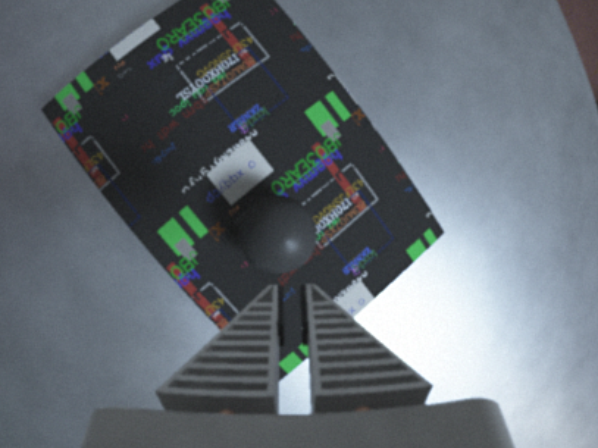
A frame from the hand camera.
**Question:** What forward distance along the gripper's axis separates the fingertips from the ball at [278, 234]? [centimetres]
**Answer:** 4.9 centimetres

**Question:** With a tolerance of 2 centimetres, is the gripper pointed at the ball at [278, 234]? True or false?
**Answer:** true

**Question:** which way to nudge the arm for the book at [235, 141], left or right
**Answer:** left

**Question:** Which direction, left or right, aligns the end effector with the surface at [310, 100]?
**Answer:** right

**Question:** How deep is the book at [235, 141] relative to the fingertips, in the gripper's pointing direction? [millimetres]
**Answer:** 106 millimetres

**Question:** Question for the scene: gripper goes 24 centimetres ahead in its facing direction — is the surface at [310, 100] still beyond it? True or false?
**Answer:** false

